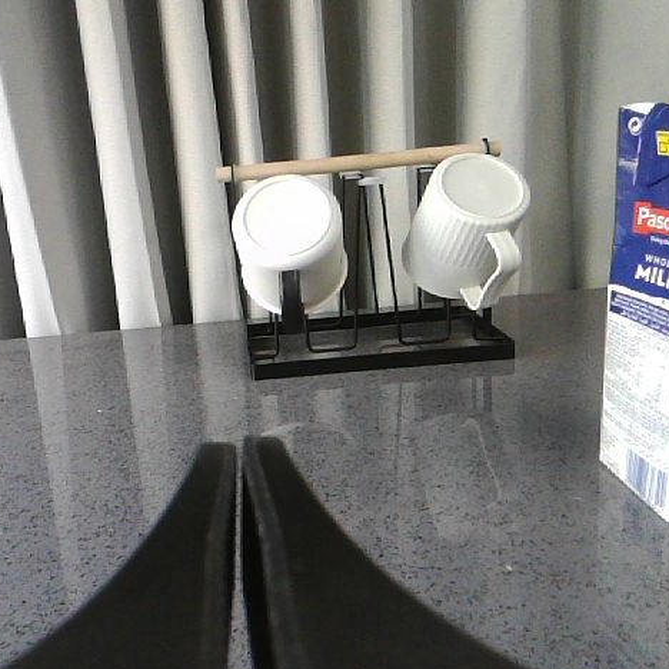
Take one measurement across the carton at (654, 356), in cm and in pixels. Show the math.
Actual size: about 20.3 cm
Edges: (654, 105), (654, 511)
Size in the image = 511 - 105 = 406 px
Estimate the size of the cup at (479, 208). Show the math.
Actual size: about 11.8 cm
Edges: (445, 297), (498, 160)
Size in the image = sqrt((498 - 445)^2 + (297 - 160)^2) = 147 px
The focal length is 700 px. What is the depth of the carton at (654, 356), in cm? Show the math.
Depth = focal length * actual size / size in the image = 700 * 20.3 / 406 = 35.0 cm
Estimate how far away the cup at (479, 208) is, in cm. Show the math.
Depth = focal length * actual size / size in the image = 700 * 11.8 / 147 = 56.2 cm
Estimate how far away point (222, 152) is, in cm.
74.4
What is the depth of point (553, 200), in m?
0.772
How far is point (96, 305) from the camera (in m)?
0.799
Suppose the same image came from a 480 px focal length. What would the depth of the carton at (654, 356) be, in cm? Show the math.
Depth = focal length * actual size / size in the image = 480 * 20.3 / 406 = 24.0 cm
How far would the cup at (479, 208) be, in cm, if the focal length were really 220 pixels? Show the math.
Depth = focal length * actual size / size in the image = 220 * 11.8 / 147 = 17.7 cm
